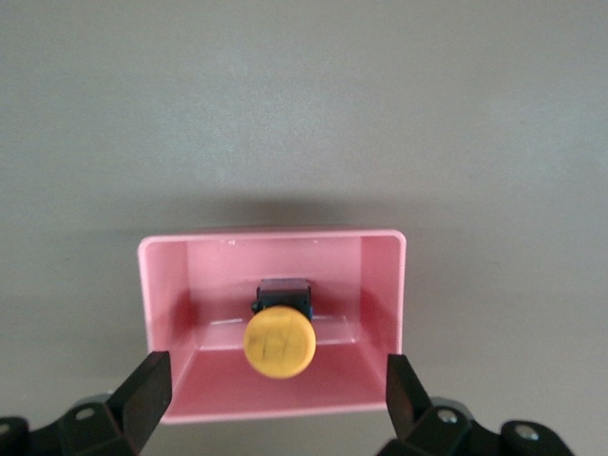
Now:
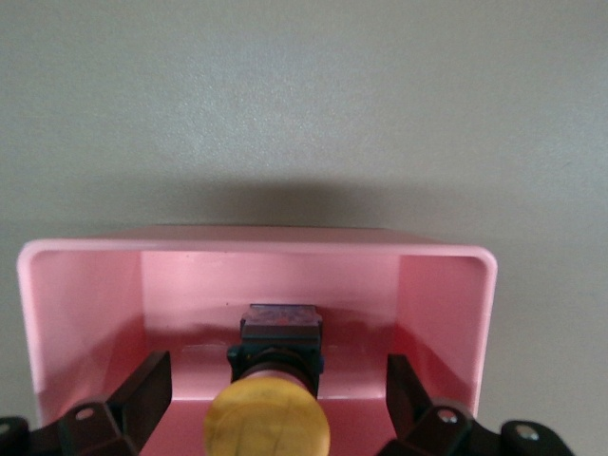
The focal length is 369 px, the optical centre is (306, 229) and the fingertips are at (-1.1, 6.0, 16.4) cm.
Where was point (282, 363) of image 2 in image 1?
[286, 305]
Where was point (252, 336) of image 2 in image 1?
[265, 295]
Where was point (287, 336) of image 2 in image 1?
[287, 294]
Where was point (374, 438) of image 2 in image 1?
[350, 363]
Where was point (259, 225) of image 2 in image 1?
[265, 225]
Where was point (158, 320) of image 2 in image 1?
[199, 294]
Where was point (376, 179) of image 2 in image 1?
[342, 191]
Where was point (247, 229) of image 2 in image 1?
[258, 227]
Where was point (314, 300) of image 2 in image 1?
[304, 275]
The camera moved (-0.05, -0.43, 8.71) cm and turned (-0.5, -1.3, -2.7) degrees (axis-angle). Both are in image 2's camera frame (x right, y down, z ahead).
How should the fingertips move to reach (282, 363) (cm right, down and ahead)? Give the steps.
Match in image 1: (286, 305)
Lens distortion: small
Corrected for the turn = (286, 305) rotated by (0.5, 1.3, 2.7) degrees = (291, 301)
Shift in y = 301 - 363 = -62 px
Pixels from centre = 301 - 229 = 72 px
Depth = (focal length · move down - pixels from centre · move ahead) / shift = (369 · (-0.43) - 72 · 8.71) / (-62) = (-158.67 - 627.12) / (-62) = -785.79 / (-62) = 12.7 cm
Right of the camera = (x - centre x) · depth / focal length = (282 - 306) · 12.7 / 369 = -0.8 cm
Down from the camera = (y - centre y) · depth / focal length = (363 - 229) · 12.7 / 369 = 4.6 cm
From the fingertips = (right, down, depth) - fingertips = (-0.8, 4.6, 12.7) - (-1.1, 6.0, 16.4) = (0.3, -1.4, -3.7) cm
Between the fingers? maybe
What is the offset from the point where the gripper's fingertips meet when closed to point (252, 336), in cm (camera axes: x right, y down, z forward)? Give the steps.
Match in image 1: (265, 295)
Lens distortion: small
Corrected for the turn = (265, 295) rotated by (0.5, 1.3, 2.7) degrees = (271, 290)
Shift in y = 290 - 336 = -46 px
Pixels from centre = 290 - 229 = 61 px
Depth = (focal length · move down - pixels from centre · move ahead) / shift = (369 · (-0.43) - 61 · 8.71) / (-46) = (-158.67 - 531.31) / (-46) = -689.98 / (-46) = 15.0 cm
Right of the camera = (x - centre x) · depth / focal length = (252 - 306) · 15.0 / 369 = -2.2 cm
Down from the camera = (y - centre y) · depth / focal length = (336 - 229) · 15.0 / 369 = 4.3 cm
From the fingertips = (right, down, depth) - fingertips = (-2.2, 4.3, 15.0) - (-1.1, 6.0, 16.4) = (-1.1, -1.7, -1.4) cm
Between the fingers? maybe
